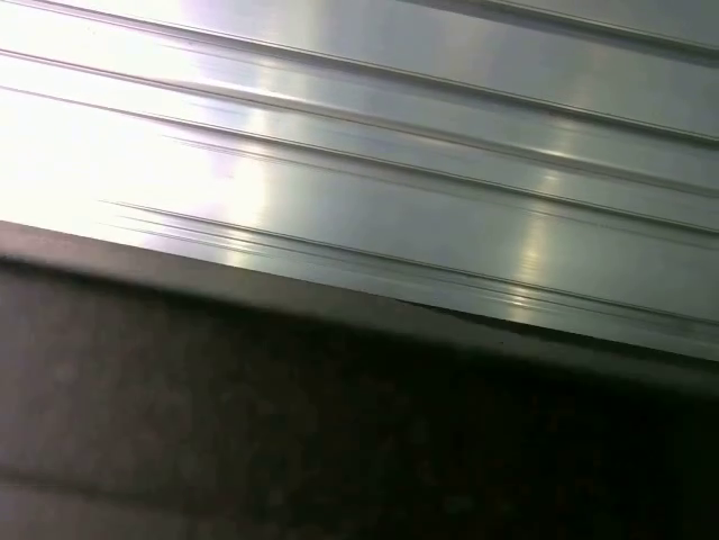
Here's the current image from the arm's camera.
From the lens, the point at [357, 27] is about 19.4 centimeters away.
From the lens, the point at [189, 165] is about 20.1 centimeters away.
From the lens, the point at [29, 144] is about 19.9 centimeters away.
